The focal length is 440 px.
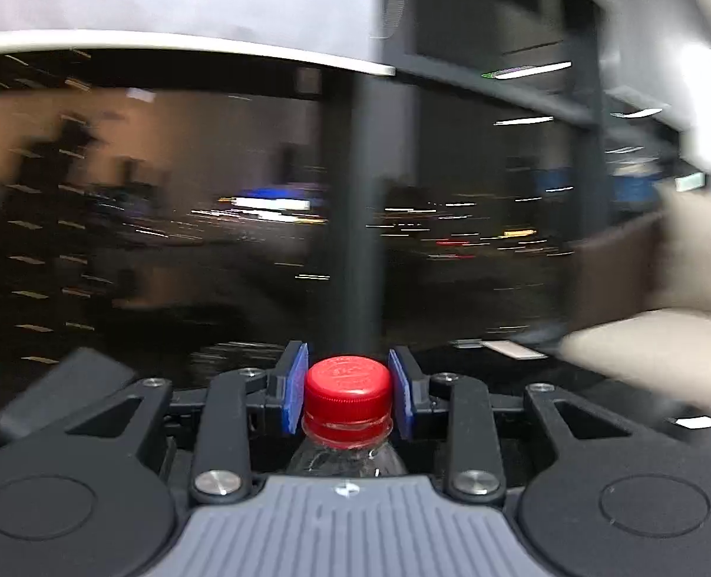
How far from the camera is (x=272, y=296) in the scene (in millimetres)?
1361

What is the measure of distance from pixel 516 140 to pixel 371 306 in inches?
37.82

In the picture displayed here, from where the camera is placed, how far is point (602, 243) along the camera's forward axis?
35.77 inches

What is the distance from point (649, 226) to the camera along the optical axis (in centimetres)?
104.4

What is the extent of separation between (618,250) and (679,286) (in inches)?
11.76

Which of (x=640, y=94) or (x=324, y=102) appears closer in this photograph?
(x=324, y=102)

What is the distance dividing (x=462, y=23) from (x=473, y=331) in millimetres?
1226

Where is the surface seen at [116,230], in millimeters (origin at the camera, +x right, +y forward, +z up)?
(-668, 1096, 154)

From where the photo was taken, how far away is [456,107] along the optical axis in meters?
1.491

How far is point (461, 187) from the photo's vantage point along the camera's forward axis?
5.193 feet

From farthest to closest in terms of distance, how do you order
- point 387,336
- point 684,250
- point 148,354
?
point 387,336 → point 148,354 → point 684,250

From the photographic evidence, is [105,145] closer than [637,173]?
Yes

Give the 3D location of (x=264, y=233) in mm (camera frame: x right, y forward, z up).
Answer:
(-275, 1300, 165)

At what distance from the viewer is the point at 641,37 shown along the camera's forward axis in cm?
158.3

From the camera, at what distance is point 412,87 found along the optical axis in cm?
138.7

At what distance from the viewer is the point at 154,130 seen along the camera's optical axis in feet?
3.530

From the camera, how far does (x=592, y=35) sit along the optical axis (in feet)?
5.251

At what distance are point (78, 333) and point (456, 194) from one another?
1366 mm

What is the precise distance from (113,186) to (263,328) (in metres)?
0.634

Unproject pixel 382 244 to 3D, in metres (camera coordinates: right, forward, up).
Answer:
(0.091, 1.471, 0.146)

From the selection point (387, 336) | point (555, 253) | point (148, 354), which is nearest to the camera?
point (148, 354)

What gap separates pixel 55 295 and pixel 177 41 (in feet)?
2.526

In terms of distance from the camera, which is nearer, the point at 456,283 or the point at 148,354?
the point at 148,354
